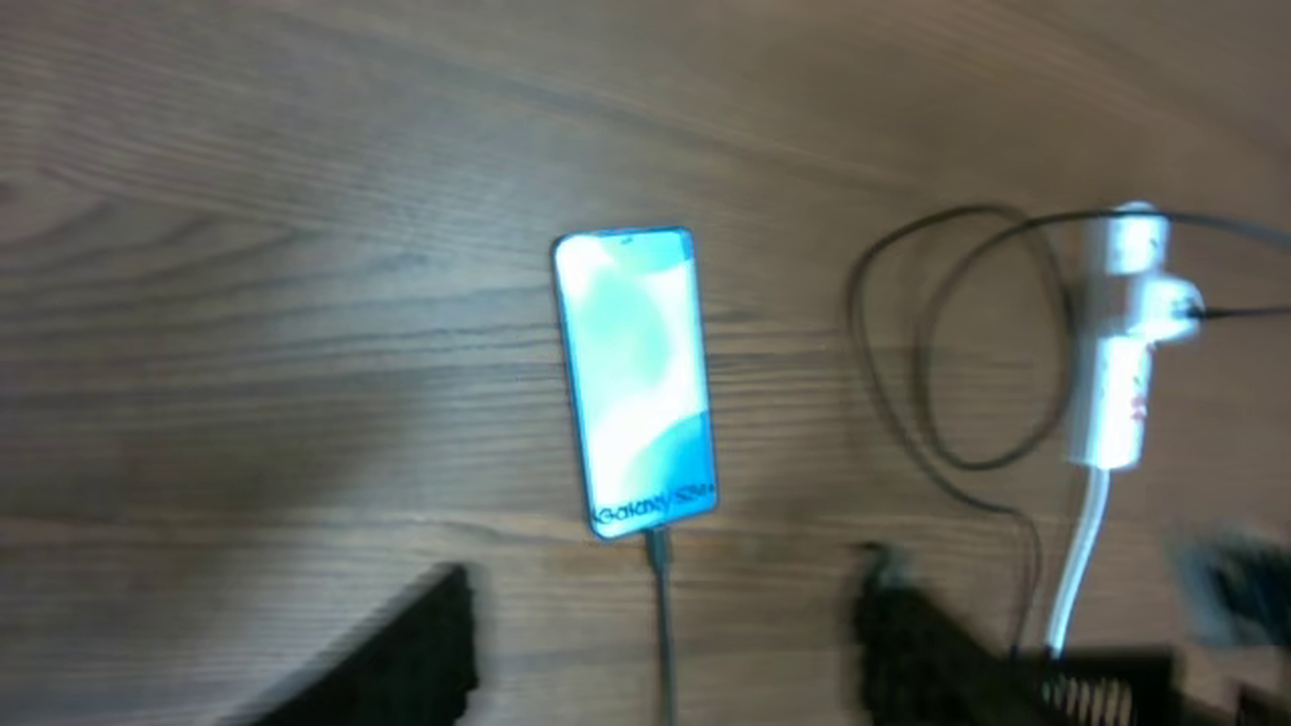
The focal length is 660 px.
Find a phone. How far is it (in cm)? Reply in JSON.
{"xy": [626, 269], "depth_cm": 33.5}
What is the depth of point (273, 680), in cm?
28.3
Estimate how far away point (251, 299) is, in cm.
27.1
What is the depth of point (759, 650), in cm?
40.0
